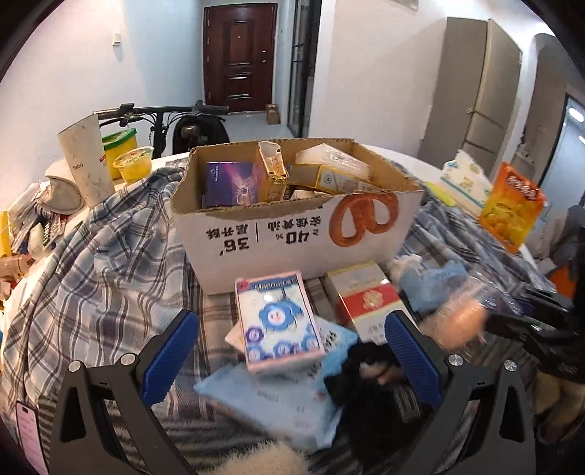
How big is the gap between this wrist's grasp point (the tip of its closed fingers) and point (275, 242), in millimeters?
60

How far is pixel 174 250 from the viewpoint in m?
0.210

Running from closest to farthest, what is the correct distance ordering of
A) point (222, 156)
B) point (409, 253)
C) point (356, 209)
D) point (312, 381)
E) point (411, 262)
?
point (312, 381)
point (356, 209)
point (411, 262)
point (222, 156)
point (409, 253)

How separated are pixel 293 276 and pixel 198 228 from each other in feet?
0.259

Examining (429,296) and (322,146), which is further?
(322,146)

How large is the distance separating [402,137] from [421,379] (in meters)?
1.962

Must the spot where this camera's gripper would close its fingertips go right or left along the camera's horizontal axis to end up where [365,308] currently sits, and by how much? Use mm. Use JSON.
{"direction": "right", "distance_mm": 63}

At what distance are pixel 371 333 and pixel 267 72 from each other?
4.182 m

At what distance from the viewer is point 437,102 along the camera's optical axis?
125.3cm

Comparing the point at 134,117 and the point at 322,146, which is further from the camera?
the point at 134,117

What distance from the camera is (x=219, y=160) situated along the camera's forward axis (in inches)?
9.22

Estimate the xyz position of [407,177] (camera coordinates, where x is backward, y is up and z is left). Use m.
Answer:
(-0.196, 0.070, -0.115)

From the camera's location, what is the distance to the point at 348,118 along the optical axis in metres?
1.403

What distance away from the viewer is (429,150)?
4.973 ft

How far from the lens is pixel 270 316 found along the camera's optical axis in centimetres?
14.4

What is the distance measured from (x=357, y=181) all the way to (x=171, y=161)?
40.5cm

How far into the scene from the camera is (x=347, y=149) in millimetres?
269

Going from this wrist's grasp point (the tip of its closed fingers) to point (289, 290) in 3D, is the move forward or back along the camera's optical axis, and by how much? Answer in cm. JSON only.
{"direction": "forward", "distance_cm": 3.0}

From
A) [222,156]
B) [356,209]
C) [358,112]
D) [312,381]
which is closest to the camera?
[312,381]

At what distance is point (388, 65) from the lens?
109.1 cm

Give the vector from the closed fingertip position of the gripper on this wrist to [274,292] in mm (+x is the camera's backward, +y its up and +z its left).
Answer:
(-29, 2, 12)

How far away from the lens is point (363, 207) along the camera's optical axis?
17.2 cm

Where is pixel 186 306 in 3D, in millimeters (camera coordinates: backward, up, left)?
(-170, -50, 89)

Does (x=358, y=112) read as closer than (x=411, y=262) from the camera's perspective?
No

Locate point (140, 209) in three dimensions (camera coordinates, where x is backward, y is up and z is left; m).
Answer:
(-0.267, 0.054, 0.218)

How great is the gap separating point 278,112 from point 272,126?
0.329m

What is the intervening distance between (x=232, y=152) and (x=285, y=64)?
3.310 metres
